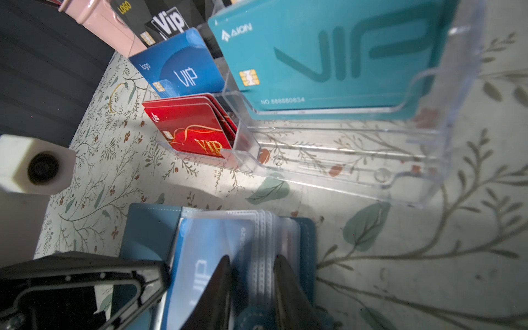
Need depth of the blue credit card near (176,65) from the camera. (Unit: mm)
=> 130
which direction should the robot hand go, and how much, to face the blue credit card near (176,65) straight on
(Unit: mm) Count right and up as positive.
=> (-52, +85)
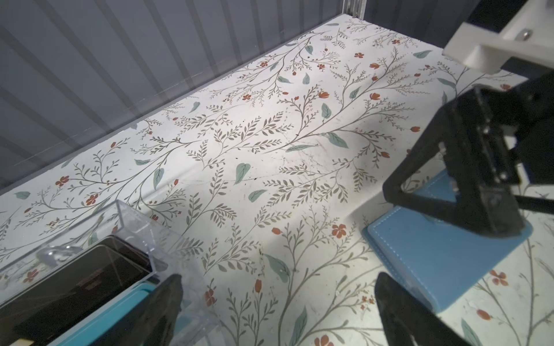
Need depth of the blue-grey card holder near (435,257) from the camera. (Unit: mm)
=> 147
